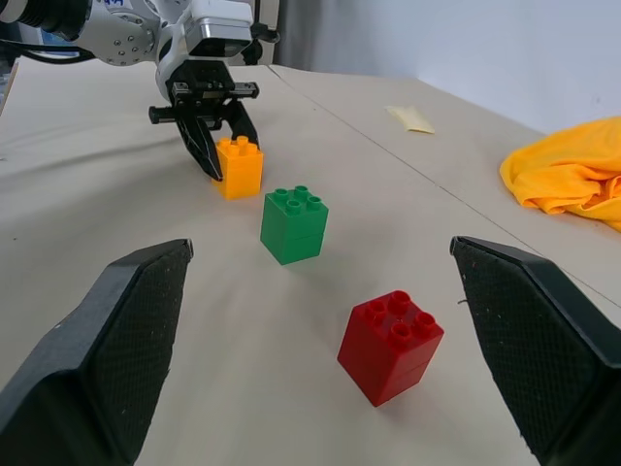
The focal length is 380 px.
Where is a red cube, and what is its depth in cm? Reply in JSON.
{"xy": [391, 340], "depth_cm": 16.5}
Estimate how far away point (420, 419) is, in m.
0.174
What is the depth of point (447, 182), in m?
0.422
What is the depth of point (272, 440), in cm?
15.6
